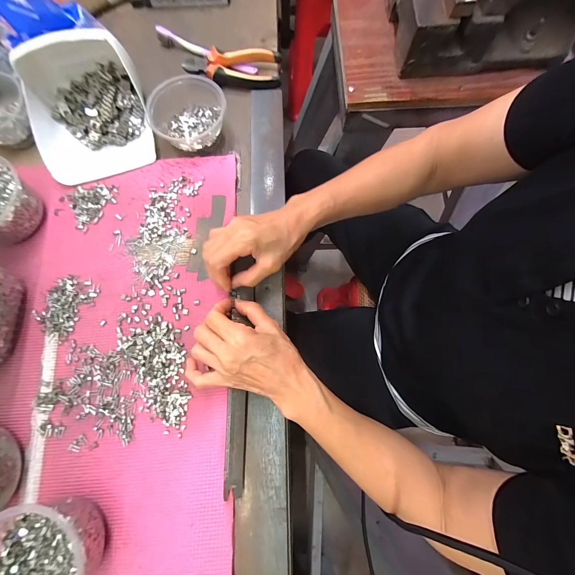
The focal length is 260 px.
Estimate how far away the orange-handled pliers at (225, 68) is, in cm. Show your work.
Edges: (184, 62), (277, 64)
Real span parallel to the image plane ≈ 14.8 cm
Apparent span = √((277 - 184)² + (64 - 62)²) = 93 px
Distance from the camera = focal length × real span / apparent span = 260 × 14.8 / 93 = 41.4 cm
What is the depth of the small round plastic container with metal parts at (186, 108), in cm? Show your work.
Edges: (145, 109), (226, 109)
Real span parallel to the image plane ≈ 11.7 cm
Apparent span = 226 - 145 = 81 px
Distance from the camera = focal length × real span / apparent span = 260 × 11.7 / 81 = 37.6 cm
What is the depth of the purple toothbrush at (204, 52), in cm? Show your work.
Edges: (155, 31), (256, 74)
Real span parallel to the image plane ≈ 17.9 cm
Apparent span = √((256 - 155)² + (74 - 31)²) = 110 px
Distance from the camera = focal length × real span / apparent span = 260 × 17.9 / 110 = 42.3 cm
